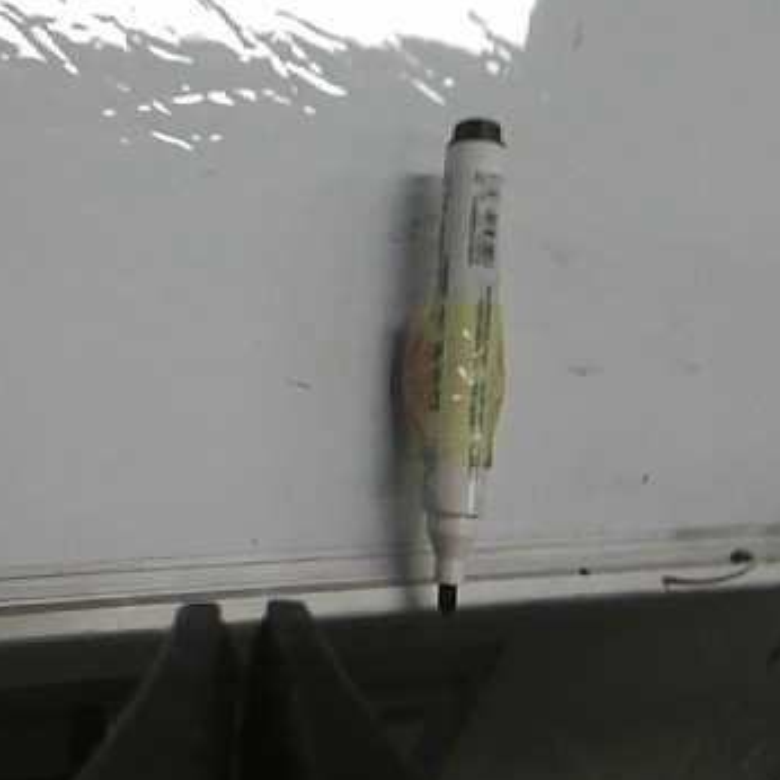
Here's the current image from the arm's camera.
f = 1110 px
How big is the marker at column 465, row 312 along its longest side?
Roughly 12.9cm.
